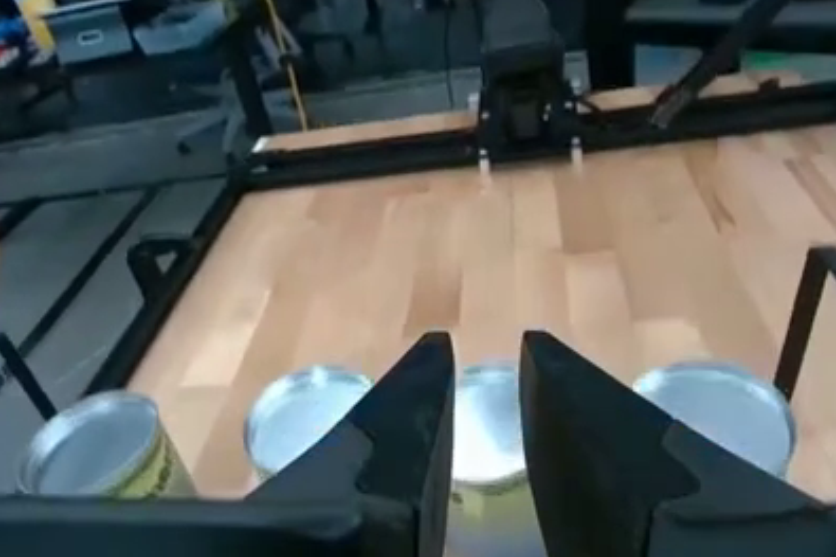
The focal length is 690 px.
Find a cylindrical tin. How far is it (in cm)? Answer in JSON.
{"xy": [100, 452], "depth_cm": 32.3}
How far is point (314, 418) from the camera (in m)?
0.322
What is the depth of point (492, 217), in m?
0.721
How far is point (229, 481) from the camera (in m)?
0.479
